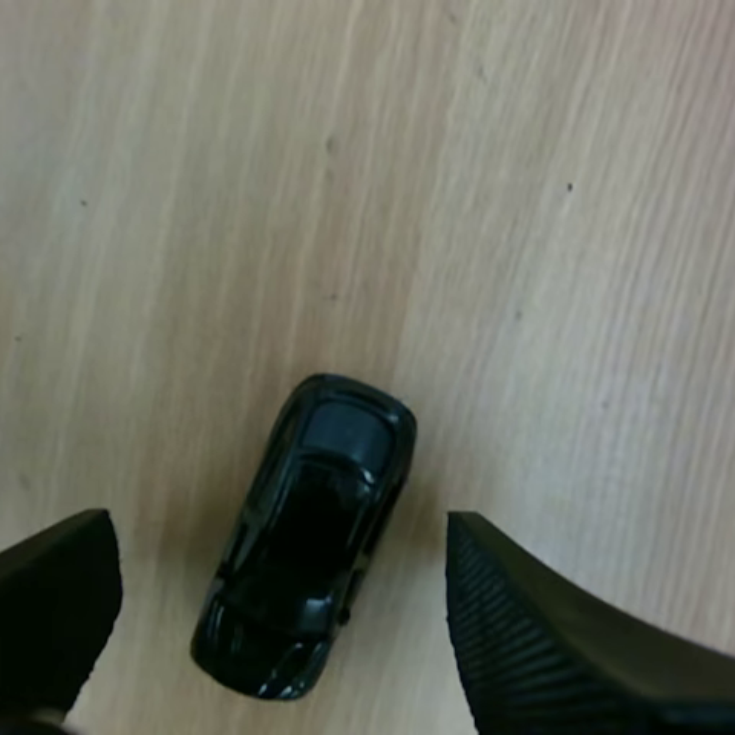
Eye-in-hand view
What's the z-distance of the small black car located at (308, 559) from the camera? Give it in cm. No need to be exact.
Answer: Looks like 11 cm.
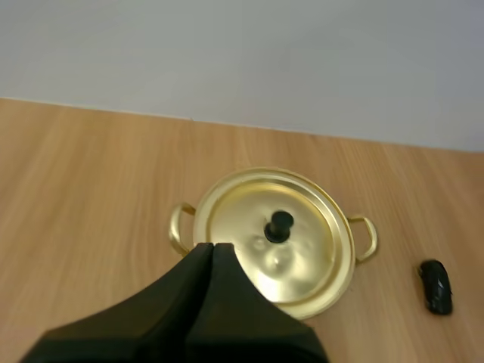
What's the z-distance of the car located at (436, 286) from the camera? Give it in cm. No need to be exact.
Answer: Looks like 36 cm.
